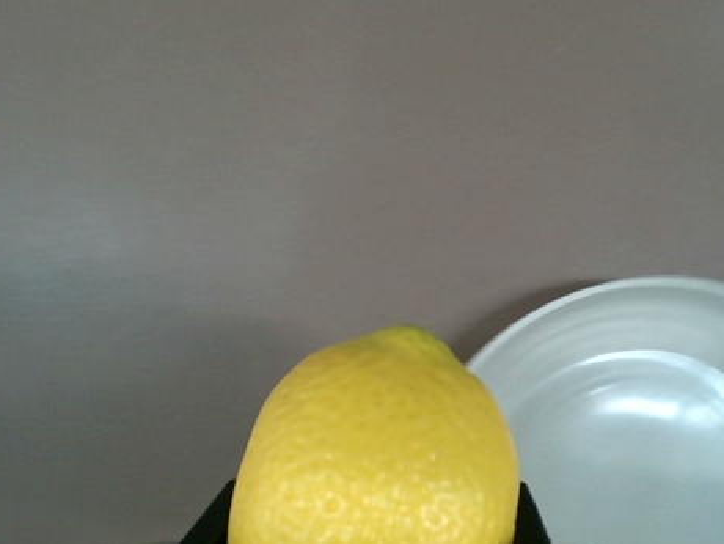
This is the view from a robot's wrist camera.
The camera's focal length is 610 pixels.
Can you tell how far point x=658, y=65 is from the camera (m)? Looks like 0.256 m.
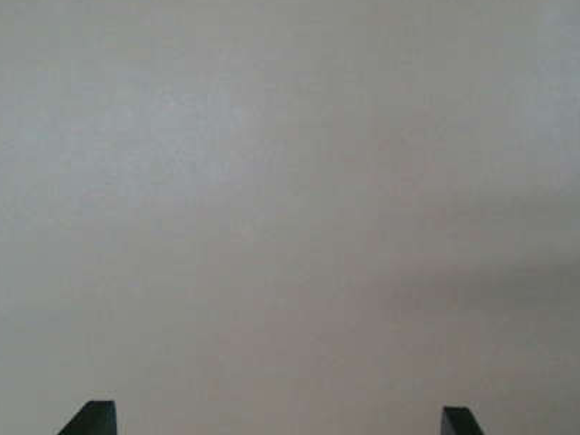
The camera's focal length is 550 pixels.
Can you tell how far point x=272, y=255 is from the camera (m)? Looks like 0.608 m.
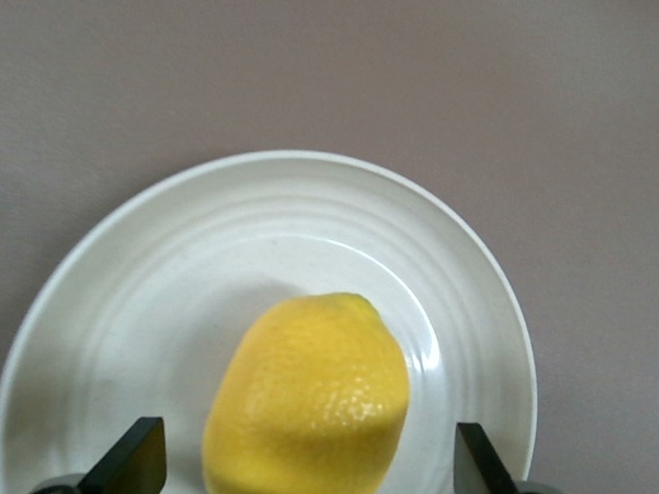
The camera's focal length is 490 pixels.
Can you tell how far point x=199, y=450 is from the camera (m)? Looks like 0.182 m.
